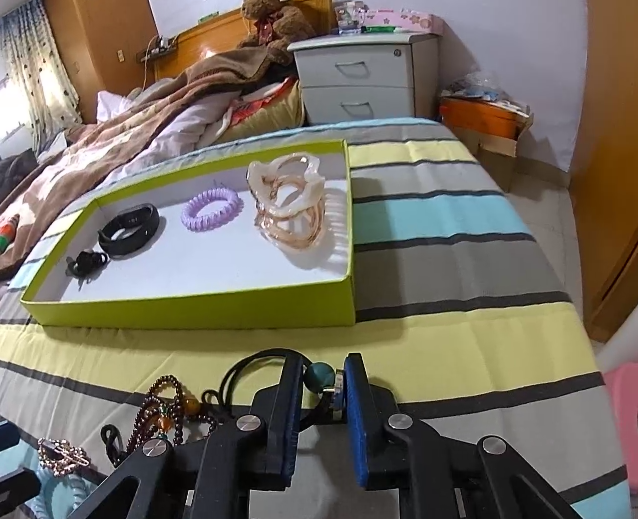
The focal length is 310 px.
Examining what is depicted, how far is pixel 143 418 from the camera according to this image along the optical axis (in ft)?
0.391

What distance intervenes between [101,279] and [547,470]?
315mm

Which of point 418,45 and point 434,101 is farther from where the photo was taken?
point 434,101

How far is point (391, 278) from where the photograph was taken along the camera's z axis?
0.164 meters

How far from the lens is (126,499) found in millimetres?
45

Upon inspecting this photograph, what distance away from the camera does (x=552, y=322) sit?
0.406 feet

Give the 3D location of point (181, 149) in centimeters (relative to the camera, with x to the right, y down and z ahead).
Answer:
(-33.5, -27.7, 67.3)

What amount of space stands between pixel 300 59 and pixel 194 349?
3.272 ft

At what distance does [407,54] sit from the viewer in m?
0.705

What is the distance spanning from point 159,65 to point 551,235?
96.54 inches

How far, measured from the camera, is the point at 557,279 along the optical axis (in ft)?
0.468

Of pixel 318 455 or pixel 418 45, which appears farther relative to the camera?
pixel 418 45

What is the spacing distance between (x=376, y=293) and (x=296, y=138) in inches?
9.45

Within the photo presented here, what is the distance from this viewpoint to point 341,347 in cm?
13.9

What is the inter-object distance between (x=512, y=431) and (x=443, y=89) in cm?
127.5

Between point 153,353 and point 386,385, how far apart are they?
0.422ft

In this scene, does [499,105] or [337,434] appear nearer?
[337,434]

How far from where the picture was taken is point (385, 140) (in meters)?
0.297

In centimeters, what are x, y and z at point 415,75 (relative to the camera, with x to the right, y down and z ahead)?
(28.2, -55.0, 76.4)

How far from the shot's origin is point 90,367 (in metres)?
0.151

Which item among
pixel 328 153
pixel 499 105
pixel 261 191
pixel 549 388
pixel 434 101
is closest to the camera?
pixel 549 388

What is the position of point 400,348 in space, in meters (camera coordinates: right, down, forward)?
(0.038, 0.040, 0.134)

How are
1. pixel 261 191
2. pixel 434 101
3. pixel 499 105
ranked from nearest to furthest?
pixel 261 191, pixel 499 105, pixel 434 101
